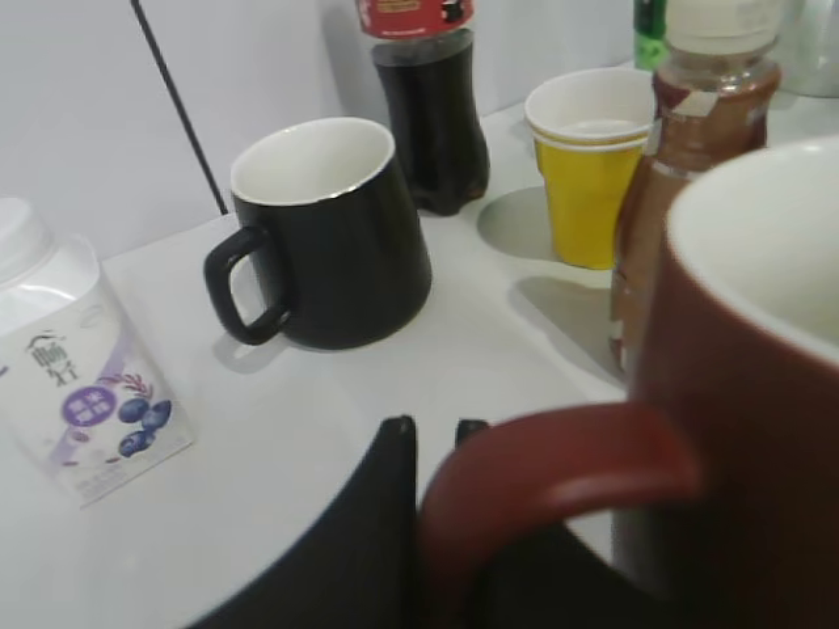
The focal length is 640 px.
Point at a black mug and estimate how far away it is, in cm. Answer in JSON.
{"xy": [331, 232], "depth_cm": 28.3}
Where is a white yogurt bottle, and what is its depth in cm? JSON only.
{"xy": [88, 406], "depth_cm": 25.4}
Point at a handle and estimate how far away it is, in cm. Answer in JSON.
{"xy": [249, 239], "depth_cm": 28.3}
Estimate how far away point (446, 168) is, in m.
0.385
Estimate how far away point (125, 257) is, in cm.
43.0
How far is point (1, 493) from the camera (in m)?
0.290
